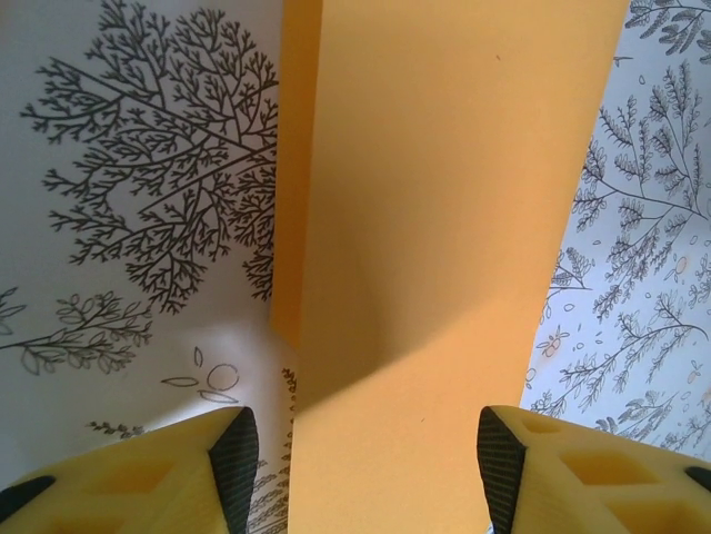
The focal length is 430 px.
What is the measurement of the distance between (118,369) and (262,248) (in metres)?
0.04

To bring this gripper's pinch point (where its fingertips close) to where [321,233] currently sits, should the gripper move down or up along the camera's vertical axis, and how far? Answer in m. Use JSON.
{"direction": "up", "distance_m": 0.041}

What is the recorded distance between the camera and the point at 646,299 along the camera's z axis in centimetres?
20.1

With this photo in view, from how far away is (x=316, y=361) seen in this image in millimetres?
97

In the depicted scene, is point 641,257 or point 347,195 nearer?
point 347,195

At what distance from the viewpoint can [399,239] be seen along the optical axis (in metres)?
0.10

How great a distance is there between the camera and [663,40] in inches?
6.16

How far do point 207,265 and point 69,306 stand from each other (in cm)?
2.7

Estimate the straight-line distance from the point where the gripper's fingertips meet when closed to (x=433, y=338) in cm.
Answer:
3.3

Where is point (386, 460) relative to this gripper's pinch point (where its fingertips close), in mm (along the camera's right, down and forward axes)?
(6, 20, 28)

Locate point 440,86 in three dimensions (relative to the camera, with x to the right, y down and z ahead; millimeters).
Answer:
(18, -40, 95)

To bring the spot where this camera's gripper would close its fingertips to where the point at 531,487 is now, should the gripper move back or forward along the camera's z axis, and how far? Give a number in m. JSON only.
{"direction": "back", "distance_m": 0.028}

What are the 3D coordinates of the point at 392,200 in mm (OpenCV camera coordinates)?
(7, -15, 96)

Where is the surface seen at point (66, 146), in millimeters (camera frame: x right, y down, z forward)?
(-53, -22, 77)

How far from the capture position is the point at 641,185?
0.570 feet

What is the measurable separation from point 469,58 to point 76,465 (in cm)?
10.9

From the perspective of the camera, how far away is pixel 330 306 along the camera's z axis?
0.10 m

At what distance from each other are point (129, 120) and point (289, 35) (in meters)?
0.04

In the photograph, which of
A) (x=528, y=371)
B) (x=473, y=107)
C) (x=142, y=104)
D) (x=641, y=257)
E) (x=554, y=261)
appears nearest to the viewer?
(x=142, y=104)

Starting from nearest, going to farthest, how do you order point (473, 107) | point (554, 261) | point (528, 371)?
point (473, 107), point (554, 261), point (528, 371)

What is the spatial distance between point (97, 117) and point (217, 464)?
65 mm

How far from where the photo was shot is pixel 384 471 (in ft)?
0.41

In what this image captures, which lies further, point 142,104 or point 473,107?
point 473,107

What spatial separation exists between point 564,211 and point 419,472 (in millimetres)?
95

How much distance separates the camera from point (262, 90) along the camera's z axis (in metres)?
0.09

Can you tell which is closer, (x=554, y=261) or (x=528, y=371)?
(x=554, y=261)

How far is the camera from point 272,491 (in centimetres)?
12.0
